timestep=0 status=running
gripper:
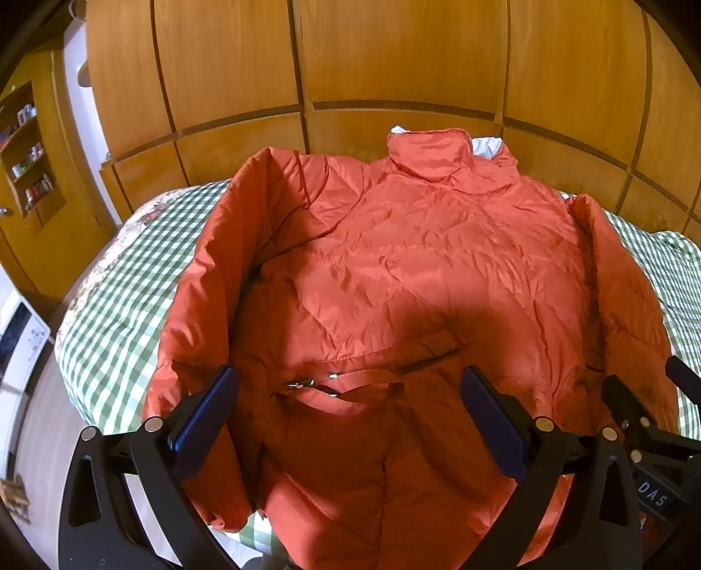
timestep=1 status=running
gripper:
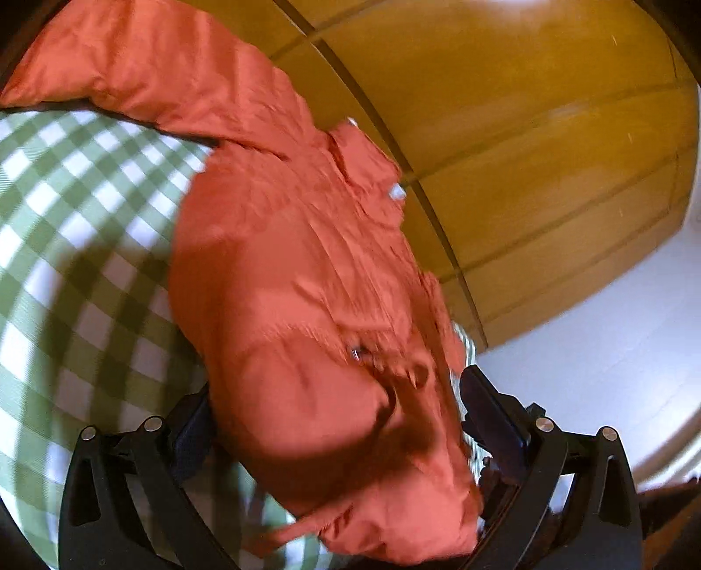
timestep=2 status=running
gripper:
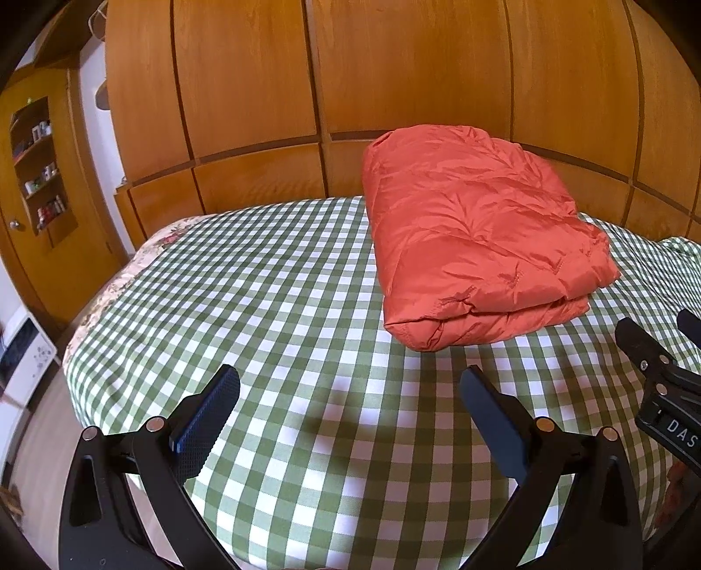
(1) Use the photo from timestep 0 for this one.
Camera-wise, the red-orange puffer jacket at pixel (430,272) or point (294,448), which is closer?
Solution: point (294,448)
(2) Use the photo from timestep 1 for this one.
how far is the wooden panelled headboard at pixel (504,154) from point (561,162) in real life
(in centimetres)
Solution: 20.1
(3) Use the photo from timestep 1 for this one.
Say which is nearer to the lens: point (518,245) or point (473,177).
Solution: point (473,177)
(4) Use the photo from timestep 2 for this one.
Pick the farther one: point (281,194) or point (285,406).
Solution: point (281,194)
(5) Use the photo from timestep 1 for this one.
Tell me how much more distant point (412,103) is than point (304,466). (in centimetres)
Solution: 37.4
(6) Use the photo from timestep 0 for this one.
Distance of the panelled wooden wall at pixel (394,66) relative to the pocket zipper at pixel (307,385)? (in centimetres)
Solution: 55.2
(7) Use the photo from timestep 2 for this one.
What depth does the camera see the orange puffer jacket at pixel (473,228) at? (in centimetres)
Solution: 27.3
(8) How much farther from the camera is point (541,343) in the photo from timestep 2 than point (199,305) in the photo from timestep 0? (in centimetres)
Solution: 9.7
